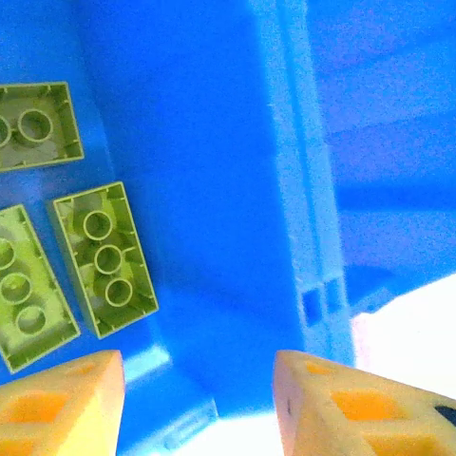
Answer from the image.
Q1. Suppose two copies of the lime-green brick seen at (93, 225) slid sideways at the same speed in opposite directions. Which way, right or left, is the one that exits the photo first going?
A1. Left

Q2. Suppose the picture is shown in a mirror. Does the lime-green brick seen at (93, 225) then appear on the right?
A2. Yes

